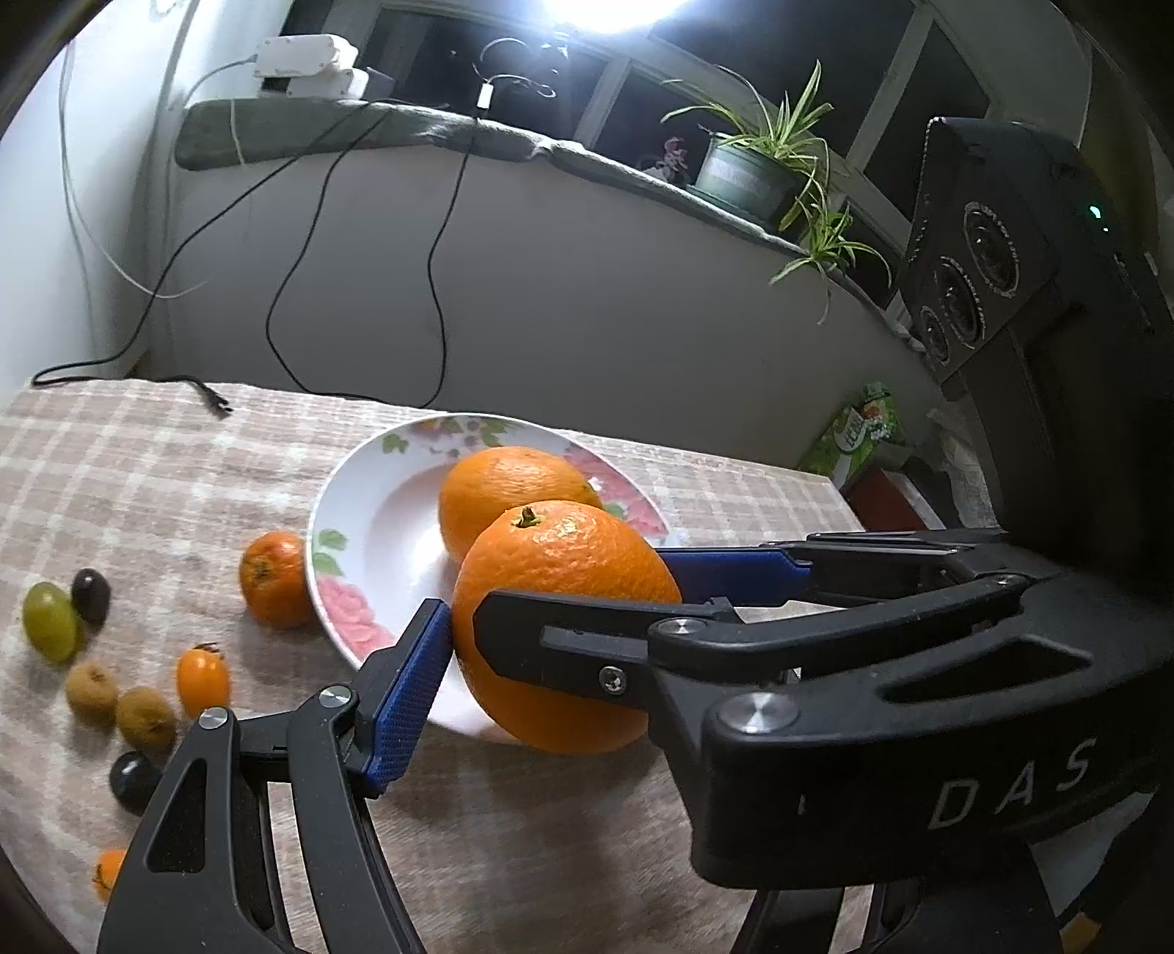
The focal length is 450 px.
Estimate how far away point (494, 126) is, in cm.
35.7
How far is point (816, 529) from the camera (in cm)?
37.5
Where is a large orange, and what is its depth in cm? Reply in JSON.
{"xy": [491, 481], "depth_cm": 17.4}
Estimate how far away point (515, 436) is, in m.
0.257
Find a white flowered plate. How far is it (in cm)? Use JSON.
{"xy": [376, 558], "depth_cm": 18.4}
